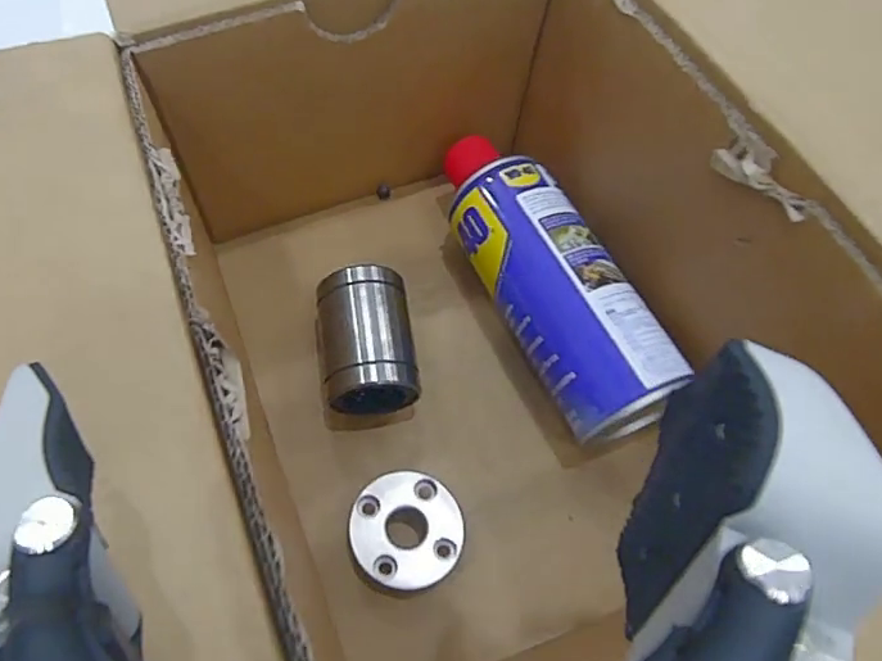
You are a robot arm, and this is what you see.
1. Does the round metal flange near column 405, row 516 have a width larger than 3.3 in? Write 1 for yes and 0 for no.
0
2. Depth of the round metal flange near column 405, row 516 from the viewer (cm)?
32.1
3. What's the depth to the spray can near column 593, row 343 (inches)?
11.3
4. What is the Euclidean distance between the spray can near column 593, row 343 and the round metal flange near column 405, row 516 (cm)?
13.0
